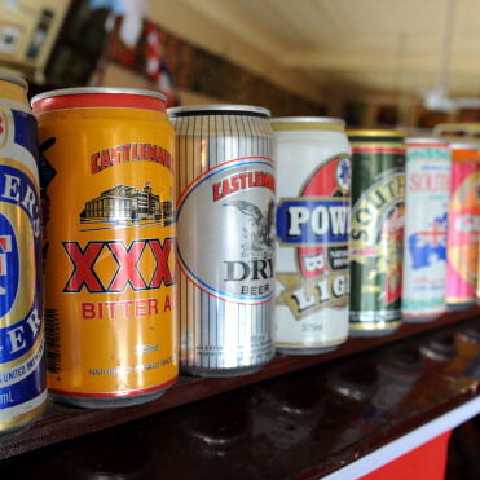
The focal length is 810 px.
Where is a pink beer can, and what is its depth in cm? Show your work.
Location: (463, 227)
Edge pixels: (458, 309), (466, 145)
Span in pixels = sqrt((466 - 458)^2 + (309 - 145)^2) = 164 px
Actual span: about 12.2 cm
Distance = focal length * actual span / span in pixels = 810 * 12.2 / 164 = 60.3 cm
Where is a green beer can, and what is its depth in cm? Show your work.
Location: (377, 230)
Edge pixels: (374, 334), (379, 130)
Span in pixels = sqrt((379 - 374)^2 + (334 - 130)^2) = 204 px
Actual span: about 12.7 cm
Distance = focal length * actual span / span in pixels = 810 * 12.7 / 204 = 50.4 cm
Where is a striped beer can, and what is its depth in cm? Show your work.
Location: (225, 237)
Edge pixels: (223, 105), (225, 374)
Span in pixels = sqrt((225 - 223)^2 + (374 - 105)^2) = 269 px
Actual span: about 13.5 cm
Distance = focal length * actual span / span in pixels = 810 * 13.5 / 269 = 40.7 cm
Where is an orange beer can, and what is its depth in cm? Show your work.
Location: (108, 245)
Edge pixels: (102, 89), (113, 405)
Span in pixels = sqrt((113 - 102)^2 + (405 - 89)^2) = 316 px
Actual span: about 14.1 cm
Distance = focal length * actual span / span in pixels = 810 * 14.1 / 316 = 36.1 cm
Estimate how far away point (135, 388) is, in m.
0.367
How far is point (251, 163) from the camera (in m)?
0.402
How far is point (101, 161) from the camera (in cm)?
35.4
